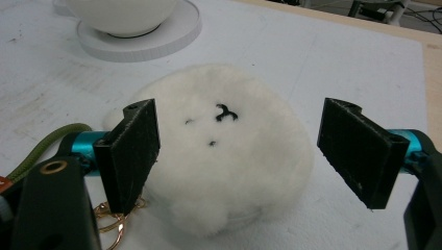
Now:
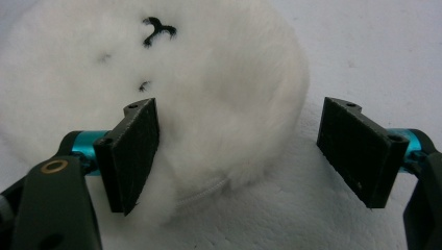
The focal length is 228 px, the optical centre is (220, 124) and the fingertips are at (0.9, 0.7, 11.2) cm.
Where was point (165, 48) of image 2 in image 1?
[229, 124]
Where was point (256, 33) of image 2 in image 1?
[288, 131]
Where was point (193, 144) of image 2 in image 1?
[244, 186]
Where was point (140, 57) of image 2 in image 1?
[213, 126]
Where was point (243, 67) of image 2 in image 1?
[277, 148]
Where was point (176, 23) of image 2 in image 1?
[238, 112]
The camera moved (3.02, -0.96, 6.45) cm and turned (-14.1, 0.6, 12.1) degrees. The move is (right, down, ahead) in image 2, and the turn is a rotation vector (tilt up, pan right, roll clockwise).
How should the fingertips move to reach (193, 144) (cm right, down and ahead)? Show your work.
Same point in image 1: (244, 186)
Lens distortion: small
Corrected for the turn = (244, 186) rotated by (14.1, -0.6, -12.1) degrees = (247, 123)
Disparity in x = 247 − 193 = 54 px
Pixels from centre = 247 − 220 = 27 px
Depth = (focal length × move right − pixels from centre × move ahead) ÷ disparity = (228 × 3.02 − 27 × 6.45) ÷ 54 = (688.56 − 174.15) ÷ 54 = 514.41 ÷ 54 = 9.5 cm
Right of the camera = (x − centre x) × depth ÷ focal length = (193 − 220) × 9.5 ÷ 228 = -1.1 cm
Down from the camera = (y − centre y) × depth ÷ focal length = (144 − 124) × 9.5 ÷ 228 = 0.8 cm
From the fingertips = (right, down, depth) − fingertips = (-1.1, 0.8, 9.5) − (0.9, 0.7, 11.2) = (-2.0, 0.1, -1.7) cm
Would the fingertips close on that exact spot? maybe
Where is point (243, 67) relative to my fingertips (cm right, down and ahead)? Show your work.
Same point in image 1: (277, 148)
Lens distortion: small
Corrected for the turn = (277, 148) rotated by (14.1, -0.6, -12.1) degrees = (273, 80)
Disparity in x = 273 − 243 = 30 px
Pixels from centre = 273 − 220 = 53 px
Depth = (focal length × move right − pixels from centre × move ahead) ÷ disparity = (228 × 3.02 − 53 × 6.45) ÷ 30 = (688.56 − 341.85) ÷ 30 = 346.71 ÷ 30 = 11.6 cm
Right of the camera = (x − centre x) × depth ÷ focal length = (243 − 220) × 11.6 ÷ 228 = 1.2 cm
Down from the camera = (y − centre y) × depth ÷ focal length = (67 − 124) × 11.6 ÷ 228 = -2.9 cm
From the fingertips = (right, down, depth) − fingertips = (1.2, -2.9, 11.6) − (0.9, 0.7, 11.2) = (0.3, -3.6, 0.4) cm
Would the fingertips close on that exact spot? no
